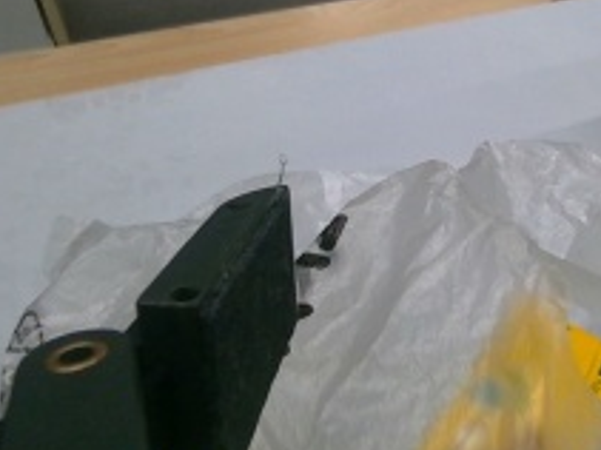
Q1. Between the spot at (x=294, y=61) and the blurred carton at (x=514, y=408), what's the distance, in centimetres? Roughly is fine.
A1. Around 36 cm, point to point.

Q2. The spot at (x=146, y=143) vs the blurred carton at (x=514, y=408), which is nearer the lens?
A2. the blurred carton at (x=514, y=408)

Q3. Which is more close to camera, the spot at (x=297, y=18) or the spot at (x=249, y=291)?
A3. The spot at (x=249, y=291), it seems.

